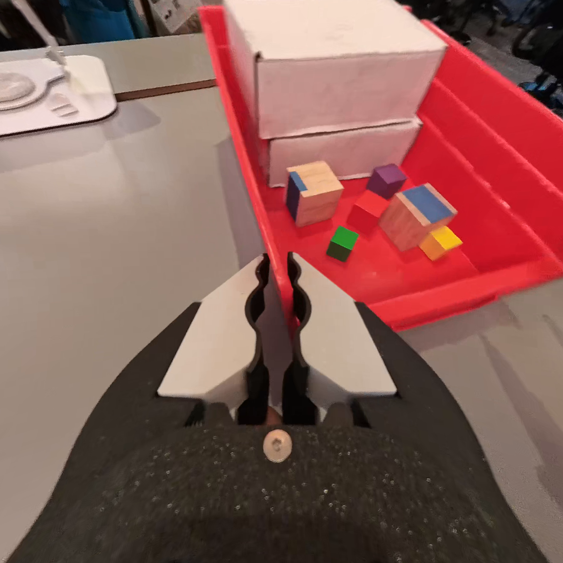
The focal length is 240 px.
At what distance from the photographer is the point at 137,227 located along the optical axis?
8.72 inches

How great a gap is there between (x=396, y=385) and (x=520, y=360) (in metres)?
0.204

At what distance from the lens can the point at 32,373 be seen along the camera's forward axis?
160mm

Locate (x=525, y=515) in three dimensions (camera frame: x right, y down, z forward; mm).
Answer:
(149, 143, 144)

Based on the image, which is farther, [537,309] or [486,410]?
[537,309]

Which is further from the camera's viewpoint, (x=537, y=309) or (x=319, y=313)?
(x=537, y=309)

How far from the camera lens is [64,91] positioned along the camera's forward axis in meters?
0.303

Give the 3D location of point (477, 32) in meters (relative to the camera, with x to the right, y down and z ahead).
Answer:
(1.898, -2.409, 2.290)

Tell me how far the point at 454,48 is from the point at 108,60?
45.3 cm

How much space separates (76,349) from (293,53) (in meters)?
0.260

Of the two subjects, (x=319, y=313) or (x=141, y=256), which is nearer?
(x=319, y=313)

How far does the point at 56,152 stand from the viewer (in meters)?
0.259

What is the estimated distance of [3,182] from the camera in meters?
0.234

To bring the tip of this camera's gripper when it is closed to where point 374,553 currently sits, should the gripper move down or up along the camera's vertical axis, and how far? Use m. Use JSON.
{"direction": "down", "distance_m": 0.057}

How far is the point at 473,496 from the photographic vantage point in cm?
4.6

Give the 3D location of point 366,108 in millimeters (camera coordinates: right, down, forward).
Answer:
(73, -150, 205)

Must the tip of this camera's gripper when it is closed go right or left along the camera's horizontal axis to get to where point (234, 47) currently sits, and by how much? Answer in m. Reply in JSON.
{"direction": "left", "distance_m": 0.041}

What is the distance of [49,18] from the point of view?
1214mm

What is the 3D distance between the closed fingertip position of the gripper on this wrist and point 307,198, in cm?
7.7

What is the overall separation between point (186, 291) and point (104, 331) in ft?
0.210

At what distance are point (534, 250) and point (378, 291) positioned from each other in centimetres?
11.3

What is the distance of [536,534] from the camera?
0.140m

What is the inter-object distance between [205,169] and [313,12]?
16.3 centimetres

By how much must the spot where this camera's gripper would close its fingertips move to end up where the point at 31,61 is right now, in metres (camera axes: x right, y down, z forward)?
(-0.346, -0.291, 0.175)

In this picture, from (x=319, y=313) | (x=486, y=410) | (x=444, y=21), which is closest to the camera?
(x=319, y=313)

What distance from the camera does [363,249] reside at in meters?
0.222

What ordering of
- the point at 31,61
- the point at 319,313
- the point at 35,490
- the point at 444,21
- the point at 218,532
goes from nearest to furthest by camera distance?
the point at 218,532, the point at 319,313, the point at 35,490, the point at 31,61, the point at 444,21
